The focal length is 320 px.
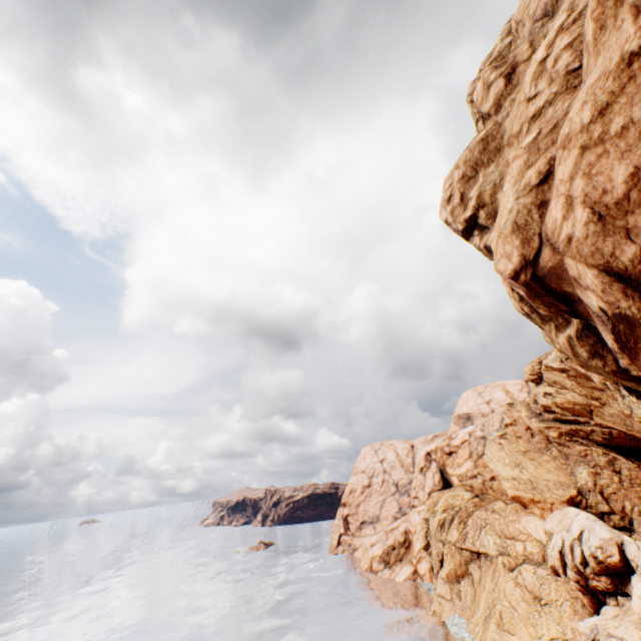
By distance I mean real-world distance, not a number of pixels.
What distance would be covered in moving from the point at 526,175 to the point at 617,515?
51.0 m

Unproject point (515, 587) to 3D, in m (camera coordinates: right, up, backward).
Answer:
(24.92, -34.15, -41.00)

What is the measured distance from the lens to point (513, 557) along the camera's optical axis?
146 feet

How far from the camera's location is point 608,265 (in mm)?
4238

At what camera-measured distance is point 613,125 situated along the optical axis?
4141 millimetres

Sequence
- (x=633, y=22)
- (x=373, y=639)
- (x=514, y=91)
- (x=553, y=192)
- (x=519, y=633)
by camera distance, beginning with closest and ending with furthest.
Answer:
(x=633, y=22), (x=553, y=192), (x=514, y=91), (x=519, y=633), (x=373, y=639)

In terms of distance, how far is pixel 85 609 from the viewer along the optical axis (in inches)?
2677

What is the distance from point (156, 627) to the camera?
55.2 m

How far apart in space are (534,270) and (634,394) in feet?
87.1

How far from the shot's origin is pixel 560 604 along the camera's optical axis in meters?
37.7

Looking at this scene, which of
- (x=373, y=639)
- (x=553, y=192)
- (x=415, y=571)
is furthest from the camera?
(x=415, y=571)

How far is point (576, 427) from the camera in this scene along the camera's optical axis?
126 ft

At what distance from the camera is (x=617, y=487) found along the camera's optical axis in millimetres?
36250

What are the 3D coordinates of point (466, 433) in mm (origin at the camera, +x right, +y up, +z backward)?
(34244, -26477, -75312)

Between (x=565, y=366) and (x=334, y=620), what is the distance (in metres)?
51.0

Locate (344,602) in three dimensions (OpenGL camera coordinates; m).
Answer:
(4.13, -49.45, -56.22)

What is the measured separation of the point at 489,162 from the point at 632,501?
47.0 metres

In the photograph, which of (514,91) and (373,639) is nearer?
(514,91)

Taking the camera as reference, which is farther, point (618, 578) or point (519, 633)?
point (519, 633)

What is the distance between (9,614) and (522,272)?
116815 millimetres

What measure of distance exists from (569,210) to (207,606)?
84287 millimetres

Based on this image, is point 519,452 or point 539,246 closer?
point 539,246

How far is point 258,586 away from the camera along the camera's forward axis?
69.4 metres
